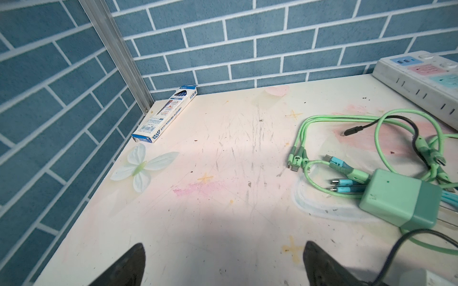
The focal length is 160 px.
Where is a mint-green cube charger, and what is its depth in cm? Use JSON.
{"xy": [401, 199], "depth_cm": 14.7}
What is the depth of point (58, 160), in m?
0.265
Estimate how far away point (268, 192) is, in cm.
20.8
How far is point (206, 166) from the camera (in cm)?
25.6
